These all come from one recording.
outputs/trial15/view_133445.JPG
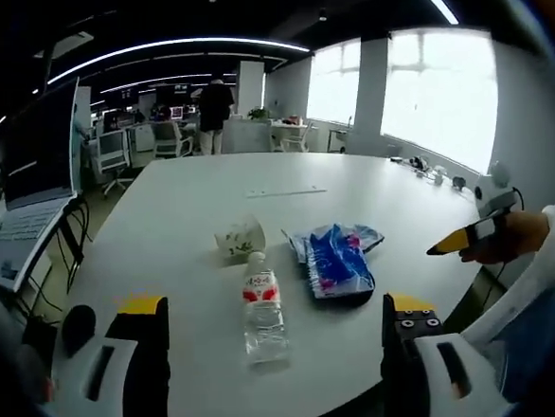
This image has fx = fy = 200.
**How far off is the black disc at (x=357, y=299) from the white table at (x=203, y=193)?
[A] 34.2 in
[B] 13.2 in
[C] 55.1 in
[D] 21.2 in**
[D]

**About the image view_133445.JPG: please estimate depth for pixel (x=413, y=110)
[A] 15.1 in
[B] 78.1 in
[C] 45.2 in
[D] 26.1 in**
[B]

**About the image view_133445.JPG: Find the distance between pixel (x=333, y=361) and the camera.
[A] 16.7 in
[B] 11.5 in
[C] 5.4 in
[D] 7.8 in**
[D]

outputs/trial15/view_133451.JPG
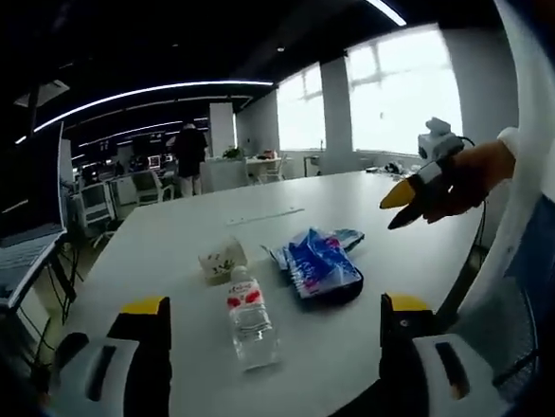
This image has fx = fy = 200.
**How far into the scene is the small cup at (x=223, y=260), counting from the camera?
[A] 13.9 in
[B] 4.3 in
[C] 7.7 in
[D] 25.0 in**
[A]

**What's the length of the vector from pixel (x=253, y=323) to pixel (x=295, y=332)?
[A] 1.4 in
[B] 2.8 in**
[B]

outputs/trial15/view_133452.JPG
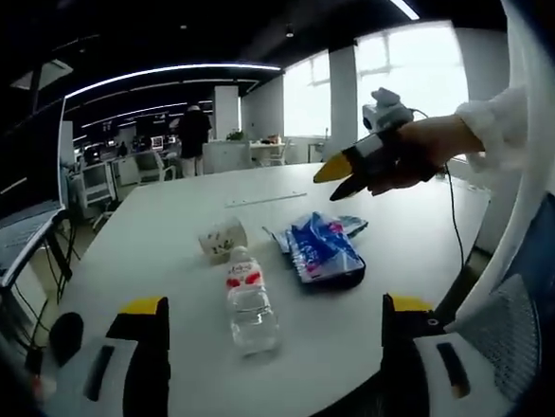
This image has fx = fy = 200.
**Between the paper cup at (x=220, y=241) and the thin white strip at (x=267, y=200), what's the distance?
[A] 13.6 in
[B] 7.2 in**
[A]

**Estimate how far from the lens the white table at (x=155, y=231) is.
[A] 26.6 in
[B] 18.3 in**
[B]

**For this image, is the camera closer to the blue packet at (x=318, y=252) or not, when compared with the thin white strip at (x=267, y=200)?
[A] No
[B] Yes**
[B]

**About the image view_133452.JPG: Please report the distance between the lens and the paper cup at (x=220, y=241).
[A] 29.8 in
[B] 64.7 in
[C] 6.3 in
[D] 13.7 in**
[D]

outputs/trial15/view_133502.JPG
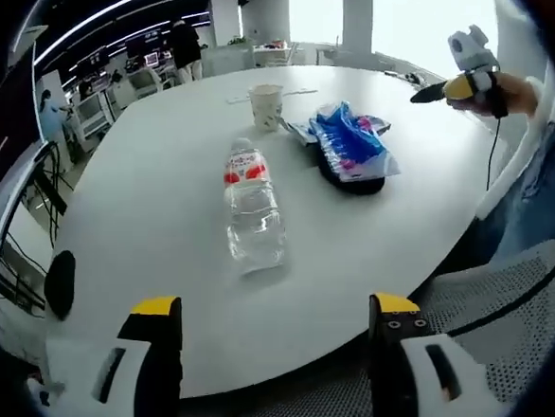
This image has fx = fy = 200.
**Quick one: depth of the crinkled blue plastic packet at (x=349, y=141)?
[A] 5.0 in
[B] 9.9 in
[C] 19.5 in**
[B]

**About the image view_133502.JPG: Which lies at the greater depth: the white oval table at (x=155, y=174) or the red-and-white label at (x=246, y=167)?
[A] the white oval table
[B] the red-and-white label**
[A]

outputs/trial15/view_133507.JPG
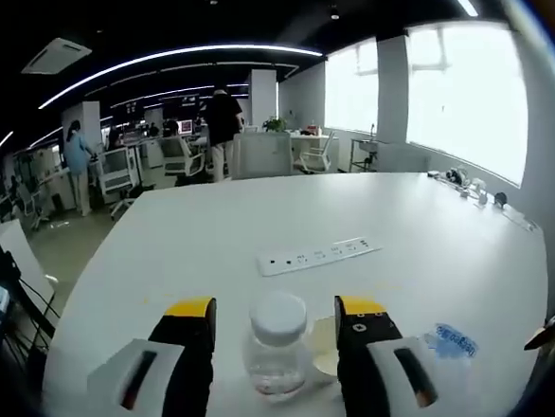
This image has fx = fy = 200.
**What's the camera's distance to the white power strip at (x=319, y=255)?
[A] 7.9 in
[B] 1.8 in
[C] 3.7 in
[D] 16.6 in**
[D]

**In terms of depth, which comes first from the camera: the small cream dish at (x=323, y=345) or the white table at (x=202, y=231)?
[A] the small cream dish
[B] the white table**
[A]

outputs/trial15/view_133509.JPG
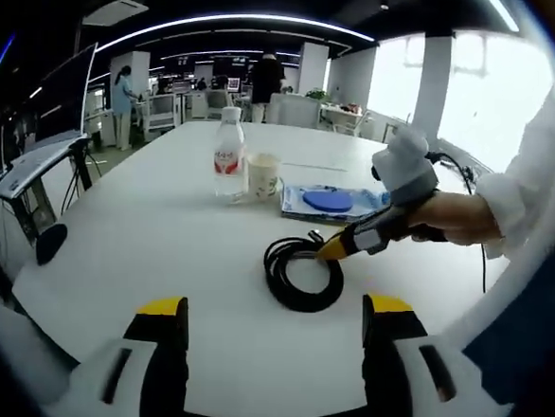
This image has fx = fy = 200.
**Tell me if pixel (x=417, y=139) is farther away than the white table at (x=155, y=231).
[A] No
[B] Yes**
[A]

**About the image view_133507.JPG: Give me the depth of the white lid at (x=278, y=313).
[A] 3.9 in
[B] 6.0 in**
[A]

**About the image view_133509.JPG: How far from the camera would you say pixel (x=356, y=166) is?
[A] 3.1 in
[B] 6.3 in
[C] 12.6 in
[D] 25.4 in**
[D]

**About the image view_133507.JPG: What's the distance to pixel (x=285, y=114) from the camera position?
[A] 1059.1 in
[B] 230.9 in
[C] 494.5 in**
[B]

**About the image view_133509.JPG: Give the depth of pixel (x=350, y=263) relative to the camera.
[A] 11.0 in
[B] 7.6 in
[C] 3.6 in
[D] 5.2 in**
[A]

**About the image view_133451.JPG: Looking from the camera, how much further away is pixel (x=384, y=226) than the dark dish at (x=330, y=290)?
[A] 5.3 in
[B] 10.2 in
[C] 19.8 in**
[B]

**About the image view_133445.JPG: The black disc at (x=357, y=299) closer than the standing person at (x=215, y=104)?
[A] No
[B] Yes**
[B]

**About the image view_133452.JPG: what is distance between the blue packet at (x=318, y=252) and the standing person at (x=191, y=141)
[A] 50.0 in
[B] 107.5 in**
[B]

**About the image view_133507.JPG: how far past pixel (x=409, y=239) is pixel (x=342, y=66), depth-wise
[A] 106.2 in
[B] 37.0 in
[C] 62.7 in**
[A]

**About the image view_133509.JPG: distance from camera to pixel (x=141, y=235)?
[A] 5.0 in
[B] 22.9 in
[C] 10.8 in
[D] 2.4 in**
[C]

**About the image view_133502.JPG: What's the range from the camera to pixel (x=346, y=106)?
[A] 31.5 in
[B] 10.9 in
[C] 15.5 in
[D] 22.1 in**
[B]

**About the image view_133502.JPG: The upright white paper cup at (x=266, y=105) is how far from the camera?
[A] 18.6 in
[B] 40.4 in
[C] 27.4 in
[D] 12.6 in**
[D]

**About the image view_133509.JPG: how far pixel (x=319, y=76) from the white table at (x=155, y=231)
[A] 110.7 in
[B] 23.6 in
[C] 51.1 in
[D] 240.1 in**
[D]

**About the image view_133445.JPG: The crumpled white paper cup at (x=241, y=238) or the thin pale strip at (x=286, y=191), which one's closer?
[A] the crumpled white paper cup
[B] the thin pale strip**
[A]

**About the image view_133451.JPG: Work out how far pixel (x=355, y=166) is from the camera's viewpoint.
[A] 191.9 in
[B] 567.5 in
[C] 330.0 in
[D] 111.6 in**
[D]

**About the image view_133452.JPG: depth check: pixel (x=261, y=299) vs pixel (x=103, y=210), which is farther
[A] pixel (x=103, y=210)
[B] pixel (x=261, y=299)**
[A]

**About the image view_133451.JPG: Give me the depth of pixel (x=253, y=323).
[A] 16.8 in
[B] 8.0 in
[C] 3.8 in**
[B]

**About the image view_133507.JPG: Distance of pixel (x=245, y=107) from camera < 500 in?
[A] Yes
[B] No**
[A]

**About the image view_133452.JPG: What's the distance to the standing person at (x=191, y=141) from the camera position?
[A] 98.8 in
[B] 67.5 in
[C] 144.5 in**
[A]

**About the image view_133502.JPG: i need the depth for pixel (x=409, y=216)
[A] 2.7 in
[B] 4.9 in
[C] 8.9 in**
[C]

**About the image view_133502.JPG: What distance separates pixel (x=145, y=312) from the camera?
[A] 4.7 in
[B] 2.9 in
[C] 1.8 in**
[B]

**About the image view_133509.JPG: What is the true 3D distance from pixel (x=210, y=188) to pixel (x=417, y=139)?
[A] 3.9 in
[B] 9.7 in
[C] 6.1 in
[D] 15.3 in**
[D]

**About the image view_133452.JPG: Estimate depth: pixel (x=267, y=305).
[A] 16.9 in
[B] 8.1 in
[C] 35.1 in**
[B]

